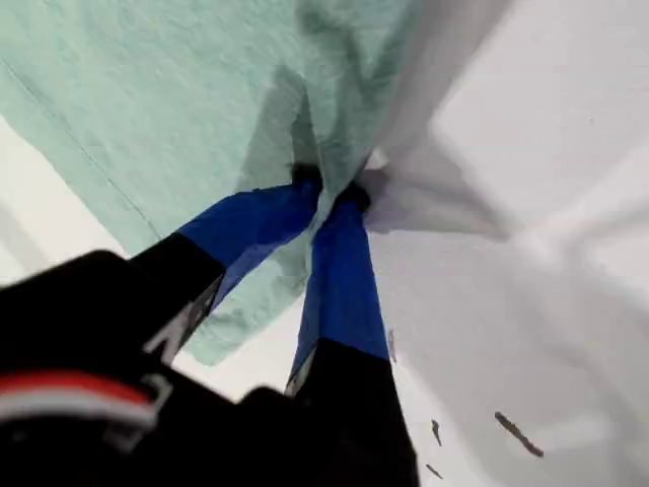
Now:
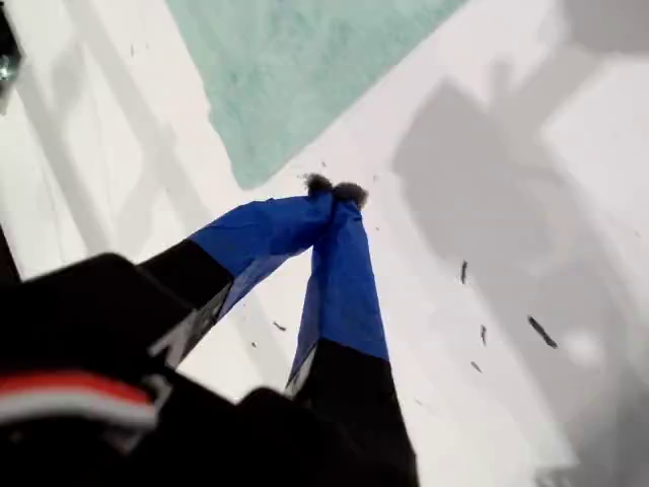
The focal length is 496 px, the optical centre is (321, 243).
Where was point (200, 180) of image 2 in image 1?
[49, 242]
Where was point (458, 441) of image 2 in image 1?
out of view
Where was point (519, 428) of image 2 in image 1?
out of view
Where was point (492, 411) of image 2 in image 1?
out of view
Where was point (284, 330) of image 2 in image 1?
hidden
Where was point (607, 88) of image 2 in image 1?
[501, 90]
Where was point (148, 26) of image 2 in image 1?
out of view
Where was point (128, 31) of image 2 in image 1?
out of view
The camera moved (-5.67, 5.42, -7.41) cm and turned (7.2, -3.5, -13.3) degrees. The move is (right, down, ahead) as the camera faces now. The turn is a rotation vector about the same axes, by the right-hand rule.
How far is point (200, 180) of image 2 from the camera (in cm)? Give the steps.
Match in image 1: (49, 242)
Lens distortion: small
Without the rotation = (49, 242) rotated by (-7.2, 3.5, 13.3) degrees = (87, 246)
Parallax in x = 87 - 200 = -113 px
Pixels from centre = 87 - 321 = -234 px
Depth = (focal length * move right - pixels from centre * move ahead) / parallax = (496 * (-5.67) - (-234) * (-7.41)) / (-113) = (-2812.32 - 1733.94) / (-113) = -4546.26 / (-113) = 40.2 cm
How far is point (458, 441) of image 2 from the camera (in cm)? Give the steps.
Match in image 1: out of view, so can't triangulate
Depth by eye ≈ 28.5 cm
